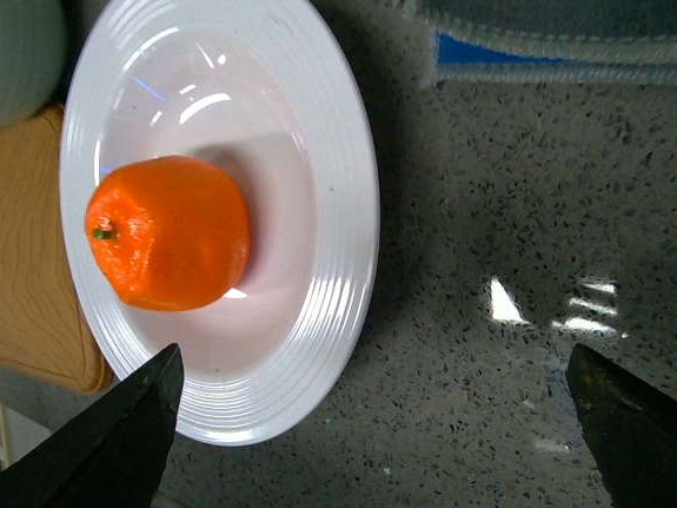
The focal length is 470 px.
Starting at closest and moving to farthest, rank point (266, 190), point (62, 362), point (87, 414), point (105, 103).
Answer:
point (87, 414) < point (266, 190) < point (105, 103) < point (62, 362)

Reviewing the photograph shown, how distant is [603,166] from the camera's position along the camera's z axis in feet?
0.473

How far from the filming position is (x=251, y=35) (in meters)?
0.181

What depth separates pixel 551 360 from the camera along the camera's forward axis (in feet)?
0.524

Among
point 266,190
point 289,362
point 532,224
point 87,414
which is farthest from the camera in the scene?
point 266,190

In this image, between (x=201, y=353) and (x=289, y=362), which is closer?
(x=289, y=362)

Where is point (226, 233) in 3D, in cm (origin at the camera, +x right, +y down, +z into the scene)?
(-4.9, -0.9, 20.5)

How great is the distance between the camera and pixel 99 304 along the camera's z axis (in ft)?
0.885

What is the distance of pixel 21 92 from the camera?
0.290 metres

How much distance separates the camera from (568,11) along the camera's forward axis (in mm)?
134

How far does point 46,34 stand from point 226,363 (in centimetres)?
24.0

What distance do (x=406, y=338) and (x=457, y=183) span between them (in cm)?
6.5

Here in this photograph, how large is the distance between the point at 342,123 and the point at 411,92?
1.42 inches

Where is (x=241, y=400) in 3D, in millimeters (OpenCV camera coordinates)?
(-43, 65, 206)

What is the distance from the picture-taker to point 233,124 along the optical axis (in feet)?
0.744

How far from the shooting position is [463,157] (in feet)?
0.556

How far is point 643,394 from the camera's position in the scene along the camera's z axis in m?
0.084

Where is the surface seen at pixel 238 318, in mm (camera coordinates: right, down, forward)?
(-50, 32, 234)

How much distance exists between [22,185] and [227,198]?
0.247 m

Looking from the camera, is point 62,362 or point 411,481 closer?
point 411,481

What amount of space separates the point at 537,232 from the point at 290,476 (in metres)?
0.174

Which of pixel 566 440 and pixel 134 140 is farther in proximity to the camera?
pixel 134 140

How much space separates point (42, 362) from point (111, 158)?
21.1 centimetres
